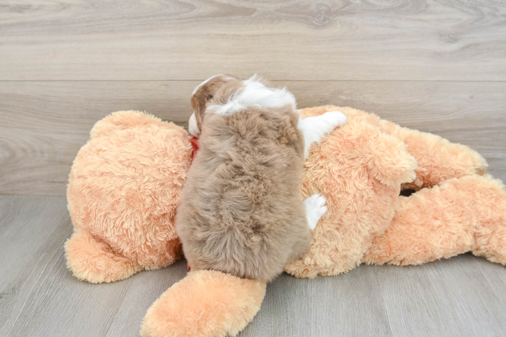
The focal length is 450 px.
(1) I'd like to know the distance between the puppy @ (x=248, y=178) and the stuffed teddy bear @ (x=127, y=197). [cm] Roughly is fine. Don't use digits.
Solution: eighteen centimetres
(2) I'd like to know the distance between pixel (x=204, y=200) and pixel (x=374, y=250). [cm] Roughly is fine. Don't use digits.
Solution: twenty-six centimetres
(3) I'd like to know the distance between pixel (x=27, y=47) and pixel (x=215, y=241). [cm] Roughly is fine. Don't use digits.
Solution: forty-seven centimetres
